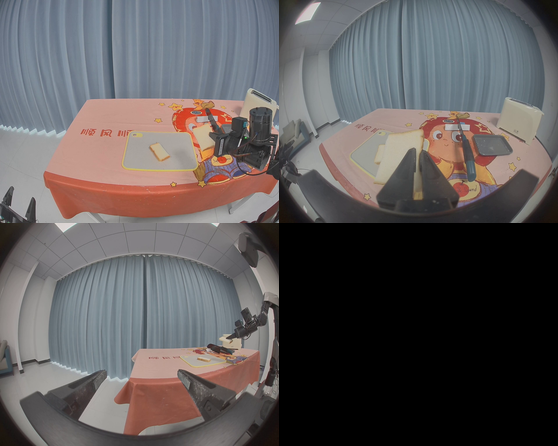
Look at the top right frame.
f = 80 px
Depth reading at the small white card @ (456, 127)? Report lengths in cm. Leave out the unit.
31.7
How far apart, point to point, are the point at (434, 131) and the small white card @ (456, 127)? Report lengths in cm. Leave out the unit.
9.8
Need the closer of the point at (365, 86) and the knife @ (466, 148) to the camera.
knife @ (466, 148)
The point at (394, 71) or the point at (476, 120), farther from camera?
point at (394, 71)
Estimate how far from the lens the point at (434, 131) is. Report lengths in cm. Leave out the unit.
33.0
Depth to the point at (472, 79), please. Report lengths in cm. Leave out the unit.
81.3
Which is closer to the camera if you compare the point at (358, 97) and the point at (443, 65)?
point at (443, 65)
